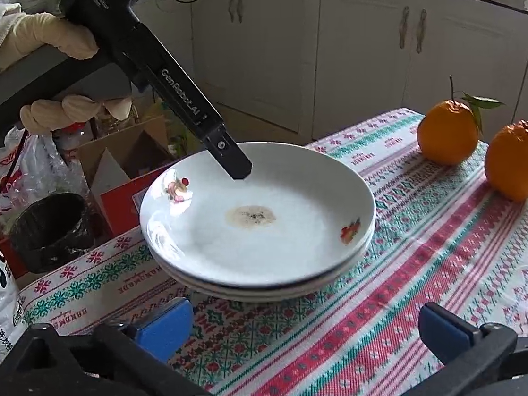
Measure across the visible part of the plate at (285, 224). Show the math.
Physical size ≈ 17.2 cm
Edge pixels: (140, 222), (375, 208)
Size in pixels = √((375 - 140)² + (222 - 208)²) = 235 px
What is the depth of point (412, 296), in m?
0.256
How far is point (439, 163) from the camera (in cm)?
41.4
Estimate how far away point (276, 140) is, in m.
1.582
